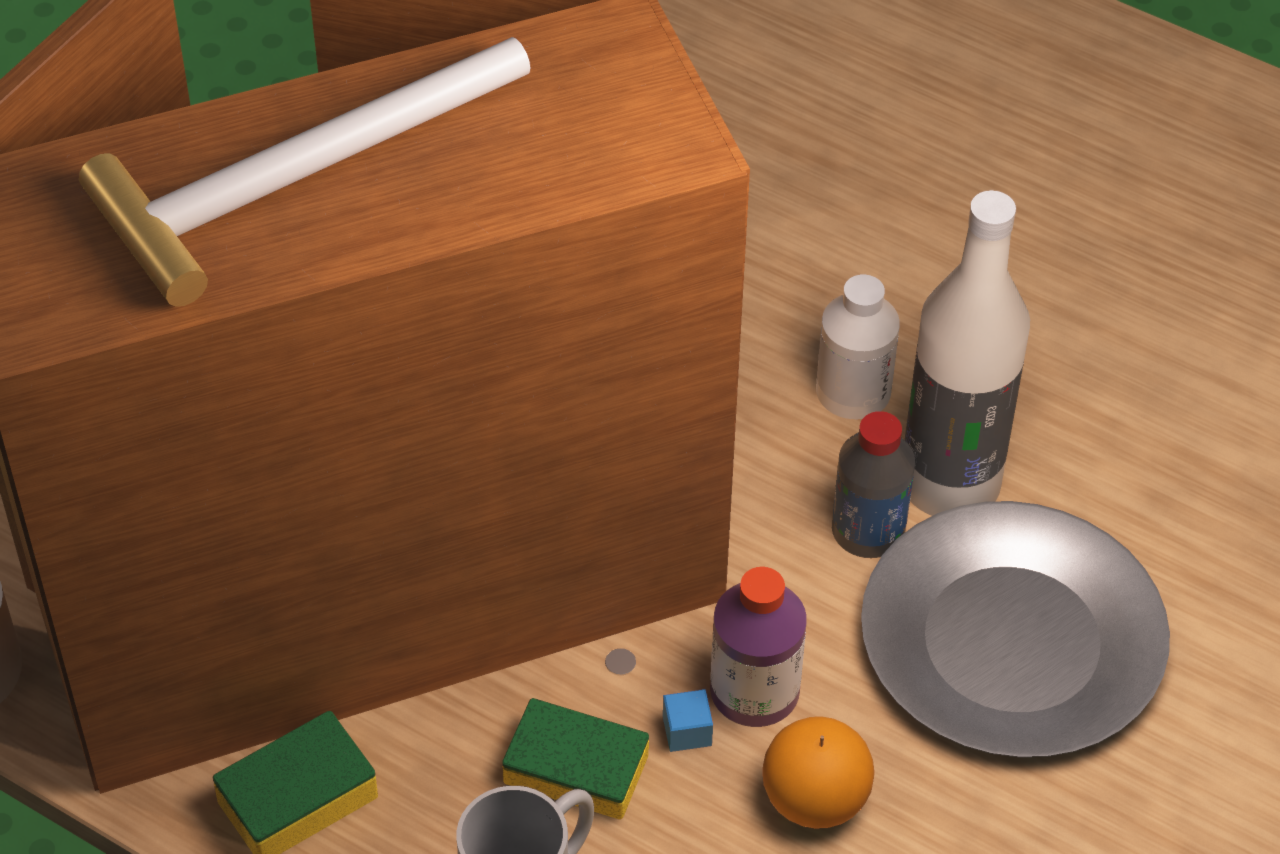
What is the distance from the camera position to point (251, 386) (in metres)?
1.691

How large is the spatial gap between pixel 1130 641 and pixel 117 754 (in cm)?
71.5

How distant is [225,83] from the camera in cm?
368.8

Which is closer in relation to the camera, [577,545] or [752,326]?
[577,545]

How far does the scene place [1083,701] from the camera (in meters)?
2.004

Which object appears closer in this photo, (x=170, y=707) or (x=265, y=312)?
(x=265, y=312)

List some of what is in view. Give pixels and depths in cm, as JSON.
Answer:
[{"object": "sponge", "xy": [576, 756], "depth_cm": 194.8}, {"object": "coin", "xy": [620, 661], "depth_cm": 202.8}]

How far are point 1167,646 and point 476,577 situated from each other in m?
0.496

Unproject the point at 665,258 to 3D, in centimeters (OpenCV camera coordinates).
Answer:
(1.6, -10.3, 174.1)

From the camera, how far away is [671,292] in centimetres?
176.9

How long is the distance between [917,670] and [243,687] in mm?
474

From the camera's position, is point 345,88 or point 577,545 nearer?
point 345,88

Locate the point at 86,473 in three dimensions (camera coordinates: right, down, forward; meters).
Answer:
(-0.330, 0.028, 1.697)

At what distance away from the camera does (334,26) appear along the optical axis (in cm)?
191.0

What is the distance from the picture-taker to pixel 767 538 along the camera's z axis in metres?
2.098

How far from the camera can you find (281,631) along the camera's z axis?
74.49 inches

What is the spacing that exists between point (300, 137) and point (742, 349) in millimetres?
601

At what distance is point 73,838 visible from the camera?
2999 millimetres
